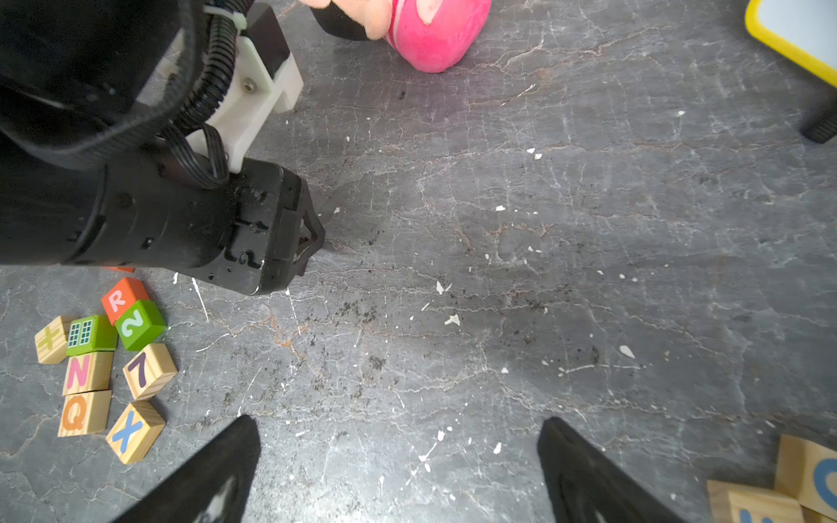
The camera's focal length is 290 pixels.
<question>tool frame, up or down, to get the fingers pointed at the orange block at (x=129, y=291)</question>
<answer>down</answer>
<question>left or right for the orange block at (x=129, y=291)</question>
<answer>left</answer>
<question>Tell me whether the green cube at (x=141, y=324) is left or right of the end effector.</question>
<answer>left</answer>
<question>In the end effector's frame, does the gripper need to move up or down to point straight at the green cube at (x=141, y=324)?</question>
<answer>down</answer>
